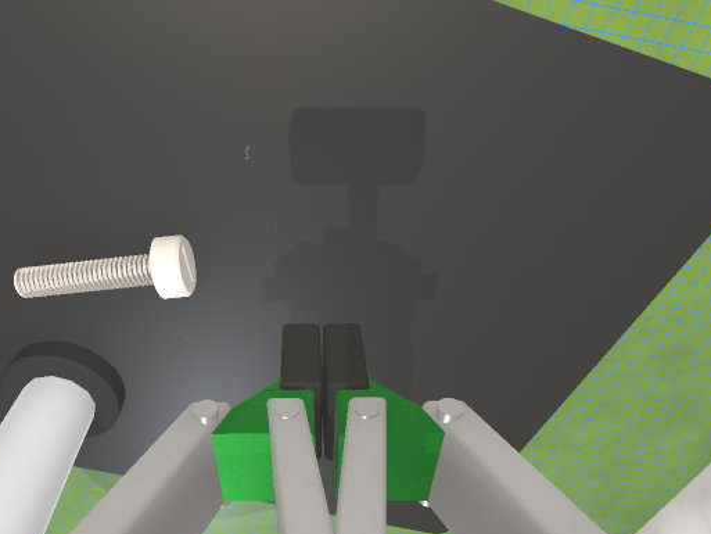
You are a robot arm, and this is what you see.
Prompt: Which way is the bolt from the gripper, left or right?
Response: Left.

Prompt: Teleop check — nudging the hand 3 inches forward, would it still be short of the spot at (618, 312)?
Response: Yes.

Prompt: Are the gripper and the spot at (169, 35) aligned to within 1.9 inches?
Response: No.

